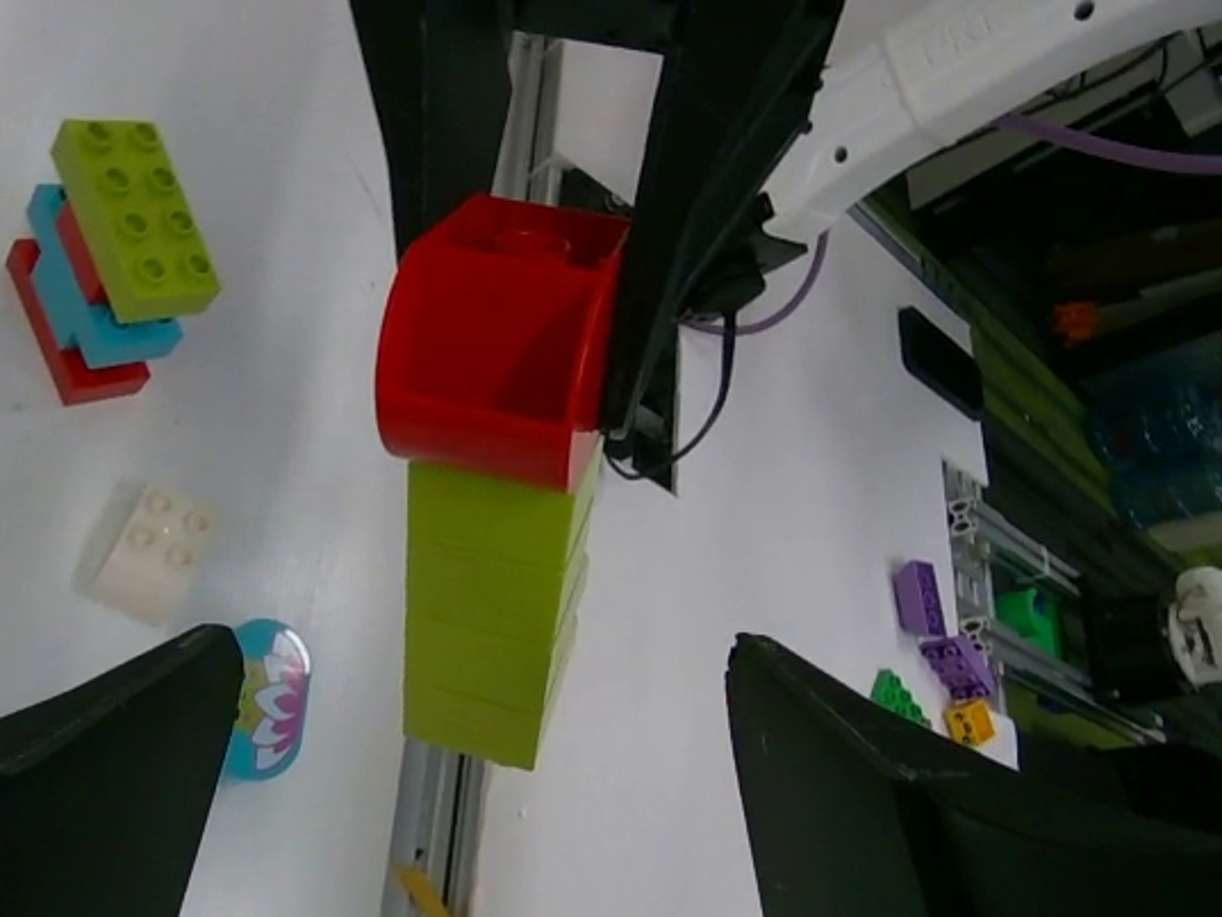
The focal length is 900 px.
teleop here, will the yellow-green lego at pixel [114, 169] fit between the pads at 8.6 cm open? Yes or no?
yes

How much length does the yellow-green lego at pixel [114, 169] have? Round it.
7 cm

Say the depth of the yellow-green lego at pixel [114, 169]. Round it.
29 cm

